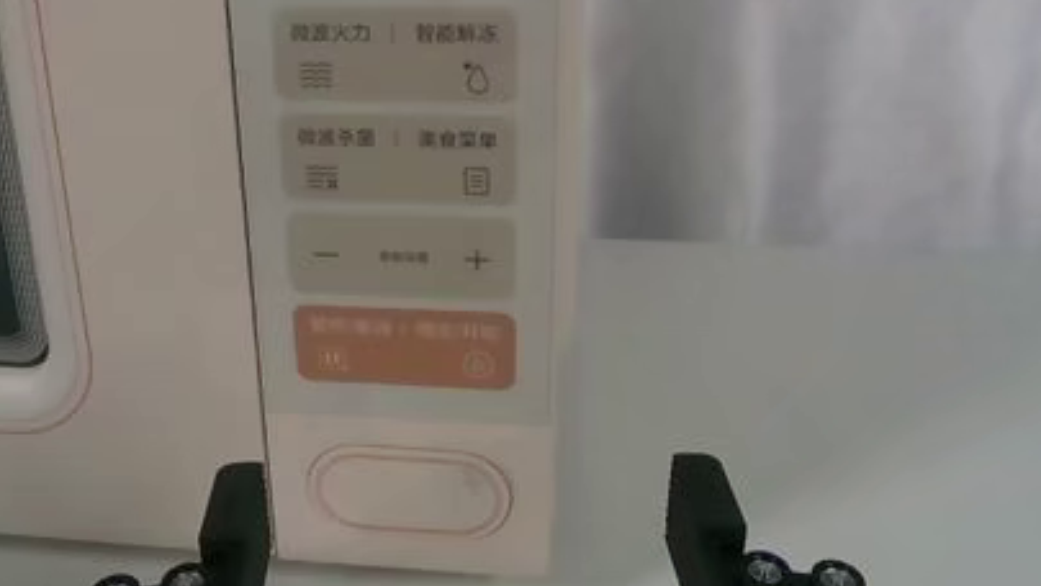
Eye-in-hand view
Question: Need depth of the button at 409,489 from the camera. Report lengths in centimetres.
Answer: 28.3 centimetres or so.

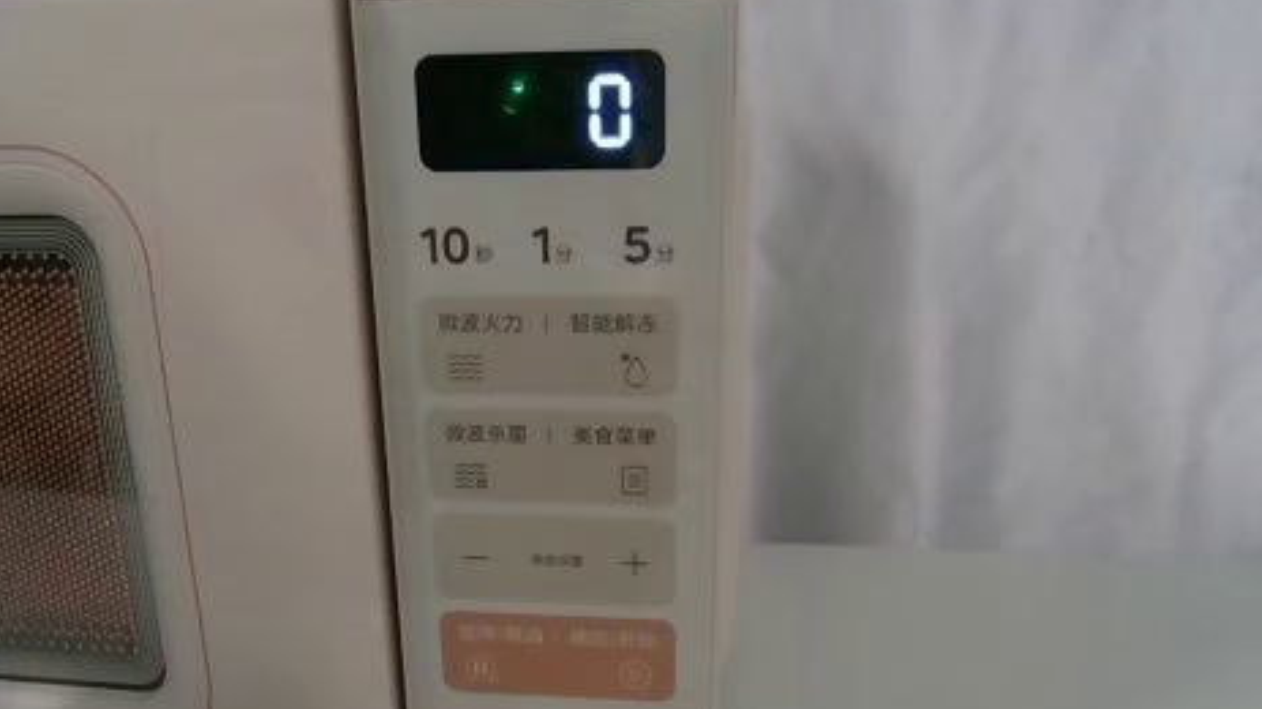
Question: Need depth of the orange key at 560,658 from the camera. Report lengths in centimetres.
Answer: 26.7 centimetres or so.

